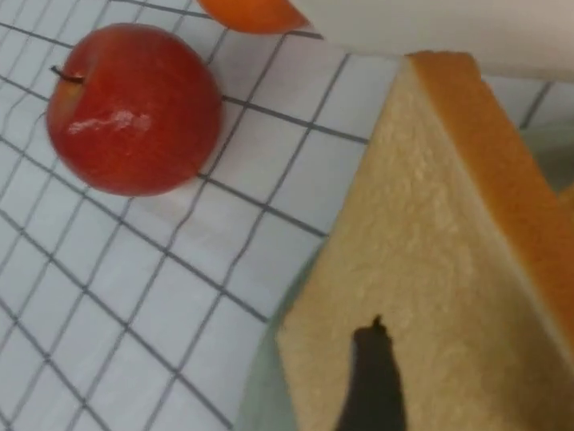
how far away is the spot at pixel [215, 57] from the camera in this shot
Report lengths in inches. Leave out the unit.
13.9
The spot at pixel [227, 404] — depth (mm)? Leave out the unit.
277
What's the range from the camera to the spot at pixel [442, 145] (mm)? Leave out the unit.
122
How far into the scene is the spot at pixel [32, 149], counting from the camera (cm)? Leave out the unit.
45.1
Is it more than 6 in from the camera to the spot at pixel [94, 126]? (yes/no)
Yes.
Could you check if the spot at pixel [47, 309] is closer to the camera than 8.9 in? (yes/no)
No.
